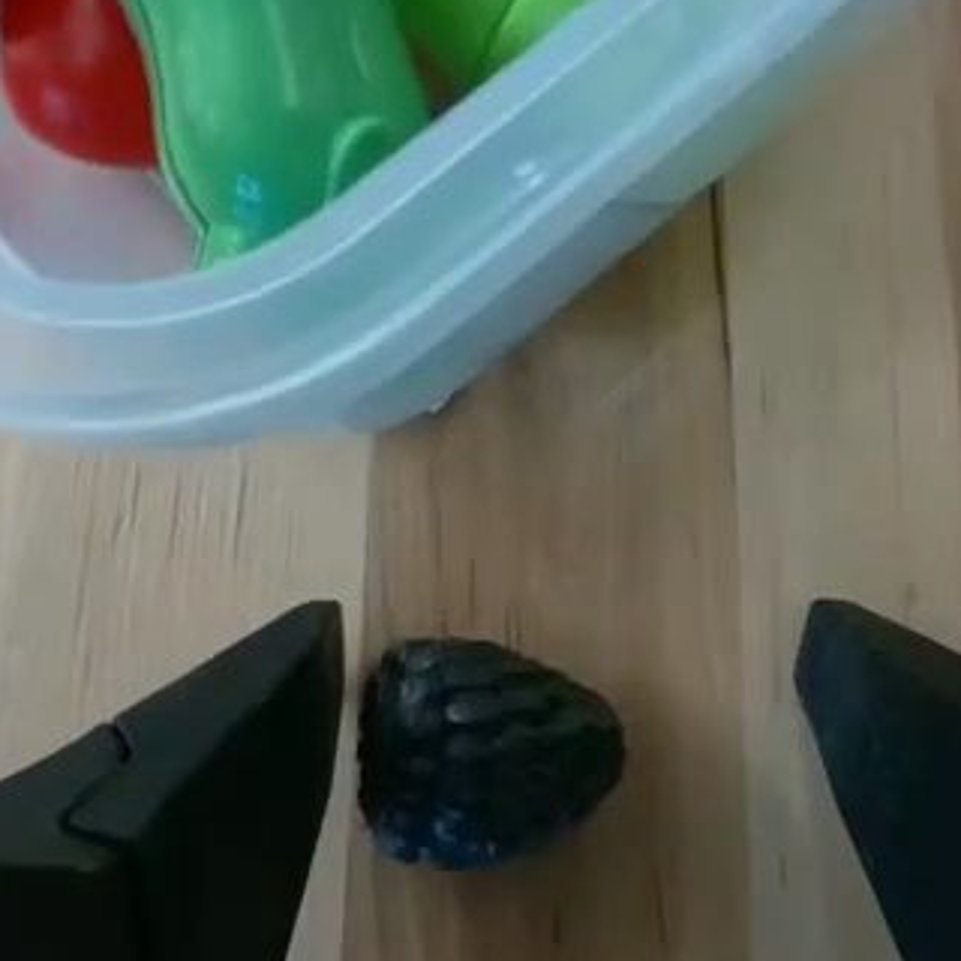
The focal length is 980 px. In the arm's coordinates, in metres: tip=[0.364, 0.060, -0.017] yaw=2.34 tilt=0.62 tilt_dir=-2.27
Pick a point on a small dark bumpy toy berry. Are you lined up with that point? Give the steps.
Small dark bumpy toy berry: pixel (491, 740)
Spot straight below the gripper: (599, 653)
Offset right in the image ≈ -0.010 m
Offset up in the image ≈ -0.009 m
Image right, in the arm's axes = (cos(yaw), sin(yaw)) = (cos(2.34), sin(2.34)) = (-0.696, 0.718)
Image up, in the arm's axes = (-sin(yaw), cos(yaw)) = (-0.718, -0.696)
Move = offset right * image right + offset up * image up = -0.010 * (-0.696, 0.718) + (-0.009) * (-0.718, -0.696) = (0.013, -0.001) m
New position = tip + move = (0.364, 0.060) + (0.013, -0.001) = (0.377, 0.059) m
Distance to move = sqrt(0.013^2 + (-0.001)^2) = 0.013 m
Lined up (within 0.02 m)? 0.013 < 0.02, so yes
